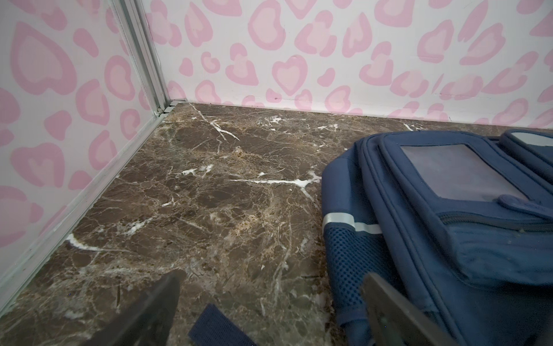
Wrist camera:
Please report the distance between the lens and the point at (230, 70).
around 412 mm

Compared with the point at (154, 45), is the point at (382, 277) closer to the camera? Return a boolean.
true

What is the depth value of the point at (405, 103)?
around 429 mm

Is distance camera to the point at (284, 134) smaller than 170 mm? Return a boolean.
false

does the camera sit more than 200 mm from the point at (179, 83)
Return a boolean.
true

how far away is the point at (223, 112) from the camera in this shot
around 399 mm

Let me check the distance from the point at (154, 45) to the point at (405, 103).
around 547 mm

